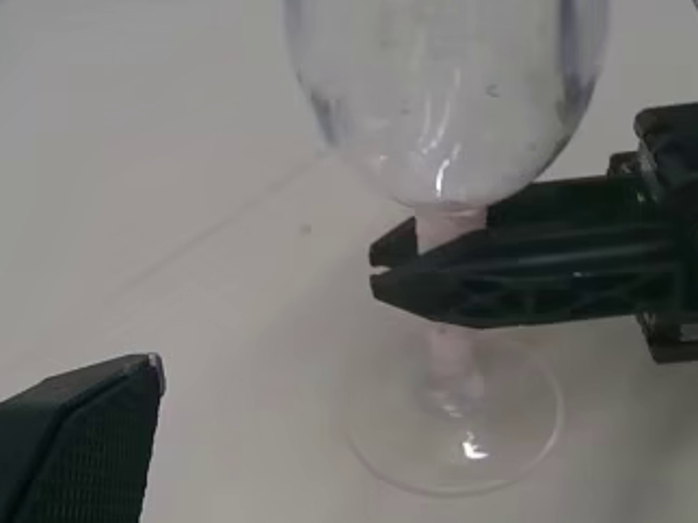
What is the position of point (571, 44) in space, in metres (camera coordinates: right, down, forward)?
(0.042, -0.041, 0.163)

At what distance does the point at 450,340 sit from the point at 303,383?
5.0 cm

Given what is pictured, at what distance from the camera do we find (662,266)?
0.617 ft

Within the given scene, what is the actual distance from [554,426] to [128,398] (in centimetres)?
17.3

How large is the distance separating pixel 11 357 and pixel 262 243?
9.6 cm

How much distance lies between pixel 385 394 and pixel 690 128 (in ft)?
0.376

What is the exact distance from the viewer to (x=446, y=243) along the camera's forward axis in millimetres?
203

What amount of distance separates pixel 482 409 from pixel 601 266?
0.073 metres

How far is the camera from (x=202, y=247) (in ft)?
1.064

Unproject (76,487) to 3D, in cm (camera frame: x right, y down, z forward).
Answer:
(-2.4, 2.0, 7.5)

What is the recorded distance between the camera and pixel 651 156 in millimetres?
198

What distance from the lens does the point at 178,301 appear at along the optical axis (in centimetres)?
30.0

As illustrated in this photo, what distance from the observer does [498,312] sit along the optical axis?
0.663 feet

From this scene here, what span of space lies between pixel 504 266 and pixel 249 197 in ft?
0.570

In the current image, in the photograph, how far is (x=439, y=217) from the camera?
0.195m

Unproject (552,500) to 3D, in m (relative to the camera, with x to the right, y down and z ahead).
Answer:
(0.054, 0.063, 0.221)

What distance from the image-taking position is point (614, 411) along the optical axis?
0.789 ft

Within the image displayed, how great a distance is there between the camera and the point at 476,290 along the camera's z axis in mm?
199
